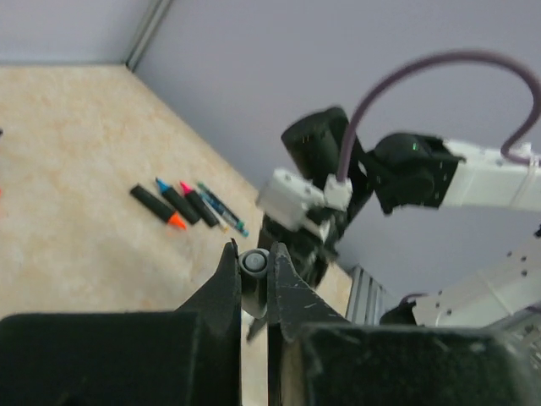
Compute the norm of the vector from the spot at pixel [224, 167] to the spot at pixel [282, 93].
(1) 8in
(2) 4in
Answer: 1
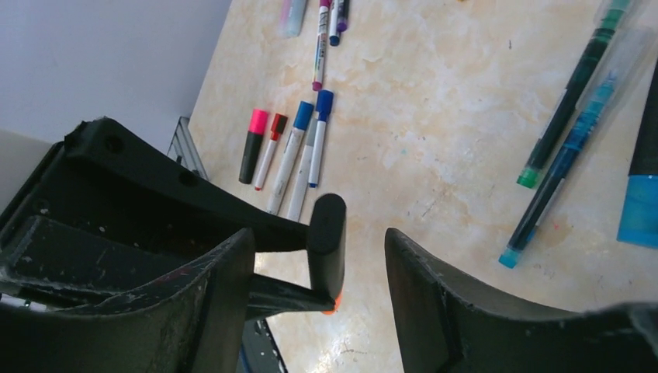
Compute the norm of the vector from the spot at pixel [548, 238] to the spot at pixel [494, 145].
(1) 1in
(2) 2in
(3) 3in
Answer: 3
